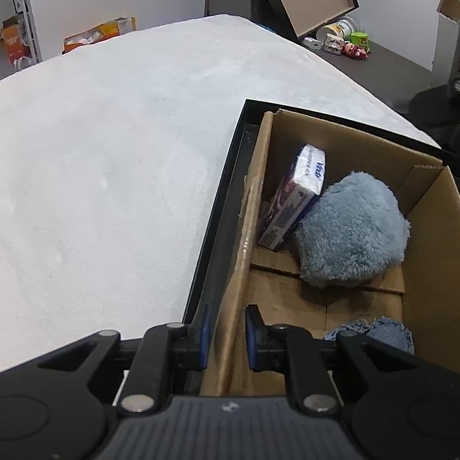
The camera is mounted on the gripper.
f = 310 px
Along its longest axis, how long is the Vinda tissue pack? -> 0.085 m.
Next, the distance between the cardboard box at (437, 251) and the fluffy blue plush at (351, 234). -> 0.085 m.
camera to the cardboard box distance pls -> 0.193 m.
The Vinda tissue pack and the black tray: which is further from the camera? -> The black tray.
